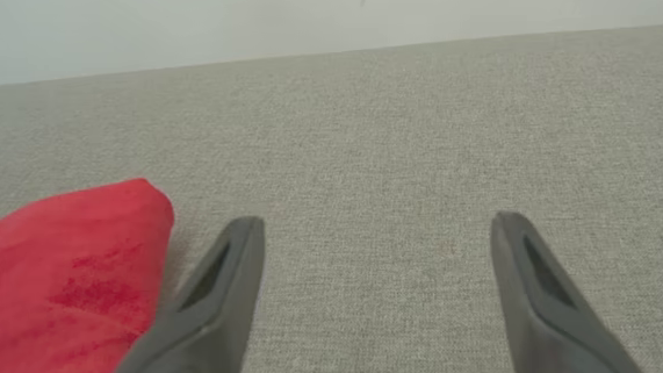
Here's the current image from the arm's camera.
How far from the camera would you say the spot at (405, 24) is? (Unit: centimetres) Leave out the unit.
61.9
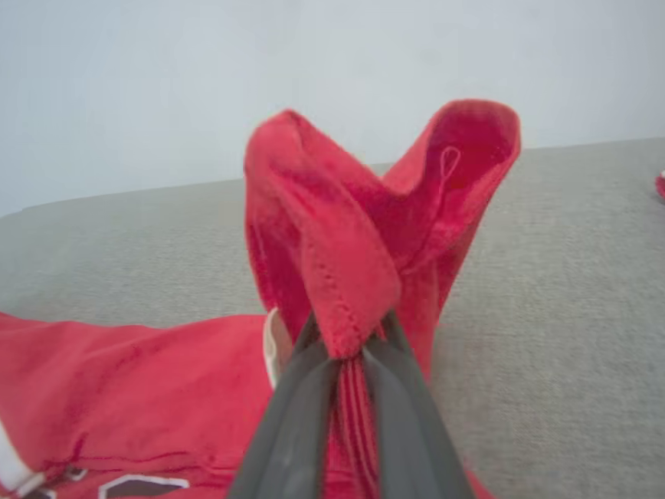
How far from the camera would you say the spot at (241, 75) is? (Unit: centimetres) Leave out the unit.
57.4
